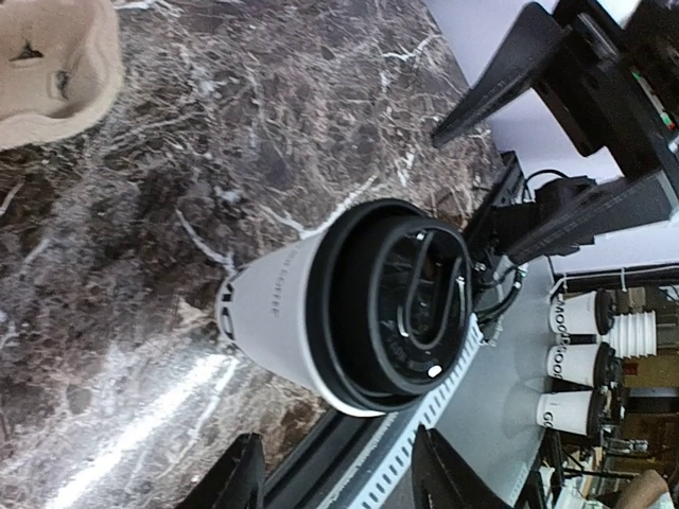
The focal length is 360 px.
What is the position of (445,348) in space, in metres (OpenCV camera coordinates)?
(0.047, 0.038, 0.142)

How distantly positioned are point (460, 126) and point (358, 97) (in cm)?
20.1

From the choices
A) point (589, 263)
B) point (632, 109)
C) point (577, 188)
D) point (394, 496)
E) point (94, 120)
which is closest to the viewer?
point (632, 109)

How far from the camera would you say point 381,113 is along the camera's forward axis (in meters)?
0.34

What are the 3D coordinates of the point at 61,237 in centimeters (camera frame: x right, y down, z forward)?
(-14.5, -1.0, 15.9)

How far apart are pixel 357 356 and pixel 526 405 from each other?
56.1 cm

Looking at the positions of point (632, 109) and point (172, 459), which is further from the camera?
point (172, 459)

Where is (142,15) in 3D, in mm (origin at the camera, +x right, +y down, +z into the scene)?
(-131, -167, 192)

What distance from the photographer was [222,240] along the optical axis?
0.22 m

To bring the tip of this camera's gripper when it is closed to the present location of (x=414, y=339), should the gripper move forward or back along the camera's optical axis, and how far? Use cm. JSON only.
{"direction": "forward", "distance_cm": 3.8}

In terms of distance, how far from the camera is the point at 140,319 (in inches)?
7.26

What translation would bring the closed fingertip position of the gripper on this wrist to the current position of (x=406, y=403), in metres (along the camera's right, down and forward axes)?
(0.029, 0.007, 0.048)

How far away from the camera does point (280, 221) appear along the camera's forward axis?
0.831 ft

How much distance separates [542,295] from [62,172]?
2.332ft

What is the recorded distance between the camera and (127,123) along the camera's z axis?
7.37 inches

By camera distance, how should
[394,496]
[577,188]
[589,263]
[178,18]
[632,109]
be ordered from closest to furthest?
[632,109]
[178,18]
[394,496]
[577,188]
[589,263]

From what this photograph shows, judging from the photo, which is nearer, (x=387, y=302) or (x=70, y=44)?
(x=387, y=302)

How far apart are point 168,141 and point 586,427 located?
0.70m

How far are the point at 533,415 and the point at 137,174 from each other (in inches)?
26.94

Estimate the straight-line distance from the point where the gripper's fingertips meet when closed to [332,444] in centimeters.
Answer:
19.2

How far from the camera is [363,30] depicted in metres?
0.34

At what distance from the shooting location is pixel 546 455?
1.974 feet

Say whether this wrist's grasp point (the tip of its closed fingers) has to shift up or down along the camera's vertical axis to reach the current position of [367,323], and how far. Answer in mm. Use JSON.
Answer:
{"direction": "up", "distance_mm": 32}

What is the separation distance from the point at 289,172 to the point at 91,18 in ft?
0.56

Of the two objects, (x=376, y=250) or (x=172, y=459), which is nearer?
(x=376, y=250)

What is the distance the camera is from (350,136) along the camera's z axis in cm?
30.9

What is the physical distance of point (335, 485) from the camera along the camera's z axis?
25.6cm
